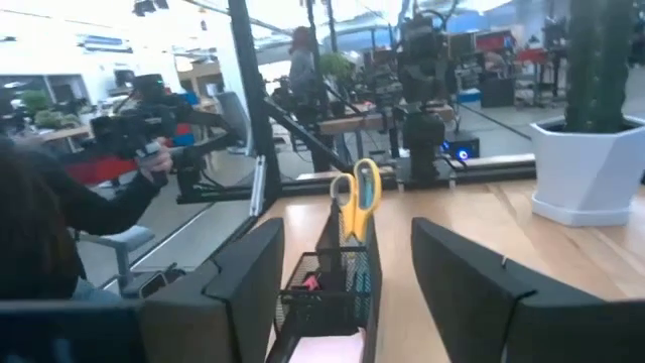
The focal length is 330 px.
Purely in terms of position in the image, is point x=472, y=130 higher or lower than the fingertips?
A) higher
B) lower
A) higher
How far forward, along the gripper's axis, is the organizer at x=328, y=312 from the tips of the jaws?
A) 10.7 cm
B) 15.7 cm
B) 15.7 cm
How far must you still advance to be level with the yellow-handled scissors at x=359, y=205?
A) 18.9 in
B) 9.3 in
B) 9.3 in
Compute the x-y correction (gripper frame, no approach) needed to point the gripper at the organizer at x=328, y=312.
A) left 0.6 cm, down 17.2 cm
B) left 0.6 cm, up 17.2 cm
A) left 0.6 cm, down 17.2 cm
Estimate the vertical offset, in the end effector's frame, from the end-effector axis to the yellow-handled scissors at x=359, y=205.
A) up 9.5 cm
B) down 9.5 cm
B) down 9.5 cm
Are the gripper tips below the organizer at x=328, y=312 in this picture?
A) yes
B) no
B) no
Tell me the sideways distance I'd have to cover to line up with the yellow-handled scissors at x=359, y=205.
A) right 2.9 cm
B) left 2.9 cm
A) right 2.9 cm
